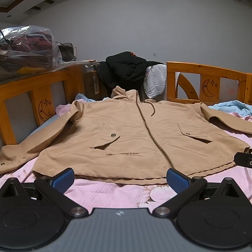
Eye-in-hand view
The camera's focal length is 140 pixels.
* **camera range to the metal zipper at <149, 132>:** 45.3 cm
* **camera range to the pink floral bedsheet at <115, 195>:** 22.8 cm
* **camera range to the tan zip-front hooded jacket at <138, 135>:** 43.2 cm
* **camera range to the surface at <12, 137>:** 39.0 cm
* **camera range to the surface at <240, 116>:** 57.4 cm
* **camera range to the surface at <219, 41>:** 169.6 cm
